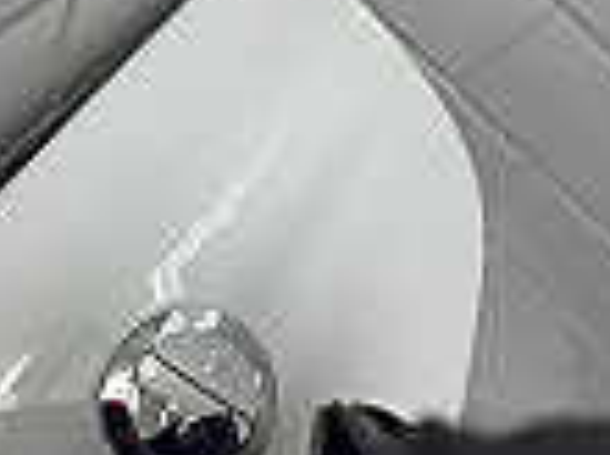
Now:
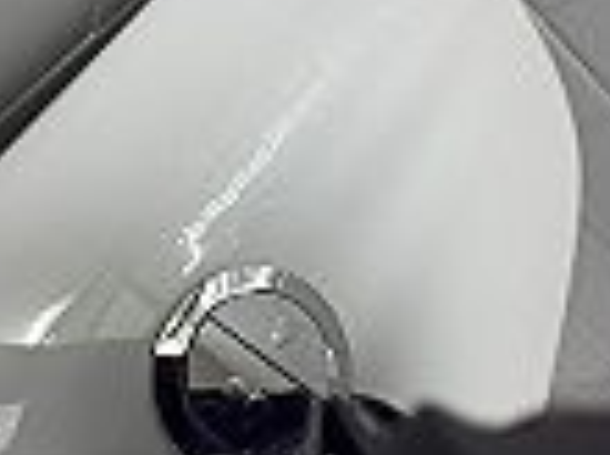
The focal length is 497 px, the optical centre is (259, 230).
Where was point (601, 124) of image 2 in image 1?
[514, 173]
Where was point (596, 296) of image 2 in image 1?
[533, 330]
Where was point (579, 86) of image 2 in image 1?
[491, 140]
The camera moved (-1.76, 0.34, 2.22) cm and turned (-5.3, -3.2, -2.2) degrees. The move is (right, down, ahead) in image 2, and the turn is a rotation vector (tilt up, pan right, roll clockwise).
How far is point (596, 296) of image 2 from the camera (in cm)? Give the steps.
Match in image 1: (533, 330)
Lens distortion: small
With the camera's turn undone = (533, 330) rotated by (5.3, 3.2, 2.2) degrees = (562, 296)
Disparity in x = 562 - 596 = -34 px
Pixels from centre = 562 - 259 = 303 px
Depth = (focal length · move right - pixels from centre · move ahead) / disparity = (497 · (-1.76) - 303 · 2.22) / (-34) = (-874.72 - 672.66) / (-34) = -1547.38 / (-34) = 45.5 cm
